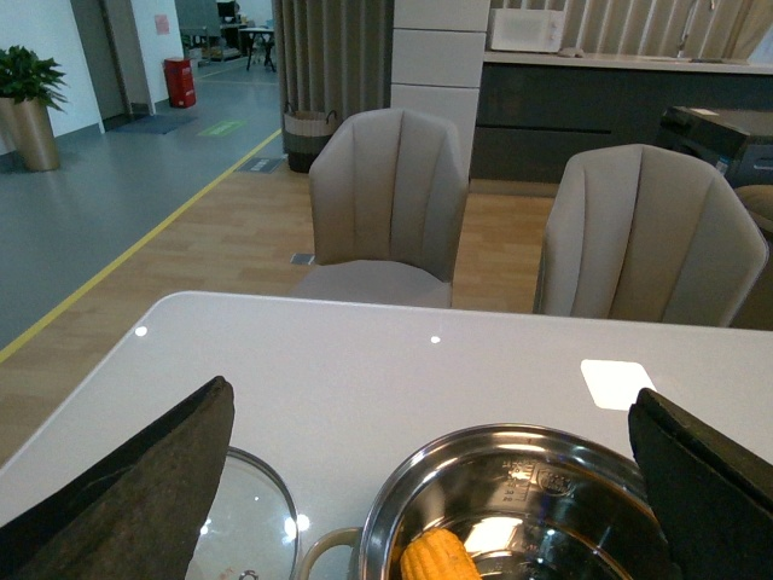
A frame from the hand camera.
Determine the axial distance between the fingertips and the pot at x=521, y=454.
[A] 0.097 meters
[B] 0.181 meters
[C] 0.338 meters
[B] 0.181 meters
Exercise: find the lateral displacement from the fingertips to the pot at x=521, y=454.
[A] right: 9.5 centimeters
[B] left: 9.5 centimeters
[A] right: 9.5 centimeters
